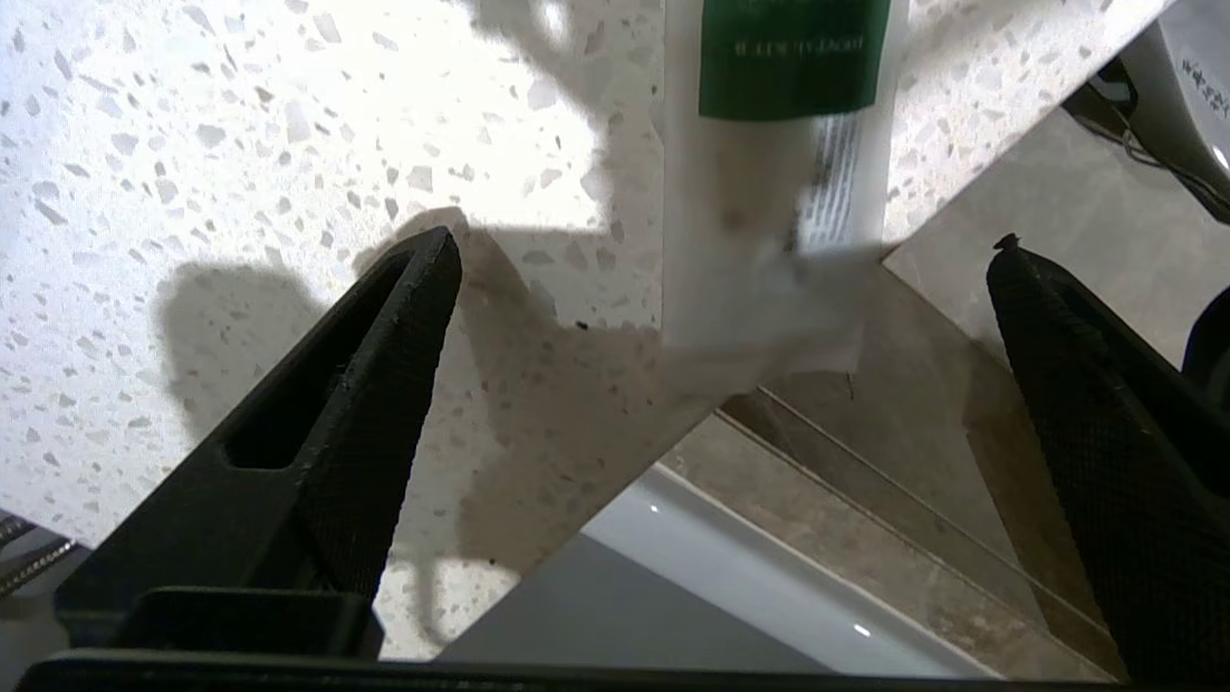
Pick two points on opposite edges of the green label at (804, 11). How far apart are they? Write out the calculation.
Actual size ≈ 2.6 cm
Endpoints: (704, 9), (888, 14)
Size in the image = √((888 − 704)² + (14 − 9)²) = 184 px
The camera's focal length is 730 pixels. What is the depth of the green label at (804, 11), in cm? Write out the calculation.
Distance from the camera = focal length × actual size / size in the image = 730 × 2.6 / 184 = 10.3 cm
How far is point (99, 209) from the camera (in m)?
0.133
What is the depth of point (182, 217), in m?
0.134
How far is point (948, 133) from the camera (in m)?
0.122
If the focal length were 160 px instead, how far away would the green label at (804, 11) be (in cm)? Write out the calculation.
Distance from the camera = focal length × actual size / size in the image = 160 × 2.6 / 184 = 2.3 cm
